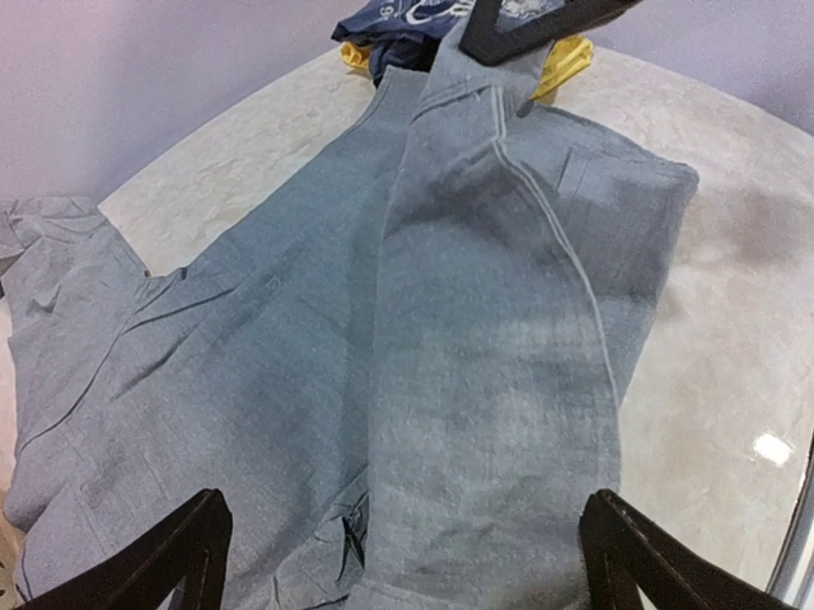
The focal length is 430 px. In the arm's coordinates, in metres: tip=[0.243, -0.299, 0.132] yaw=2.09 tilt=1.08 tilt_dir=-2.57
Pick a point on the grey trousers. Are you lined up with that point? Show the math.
Grey trousers: at (351, 418)
Going straight down, the gripper lands at: (429, 551)
Offset right in the picture ≈ -0.043 m
Offset up in the picture ≈ 0.074 m
Picture right, in the arm's axes = (cos(yaw), sin(yaw)) = (cos(2.09), sin(2.09)) = (-0.496, 0.868)
Picture up, in the arm's axes = (-sin(yaw), cos(yaw)) = (-0.868, -0.496)
Move = offset right * picture right + offset up * picture up = -0.043 * (-0.496, 0.868) + 0.074 * (-0.868, -0.496) = (-0.043, -0.074) m
Goal = tip + move = (0.243, -0.299) + (-0.043, -0.074) = (0.200, -0.373) m
Distance to move = sqrt((-0.043)^2 + (-0.074)^2) = 0.086 m
Lined up (within 0.02 m)? 0.086 >= 0.02, so no
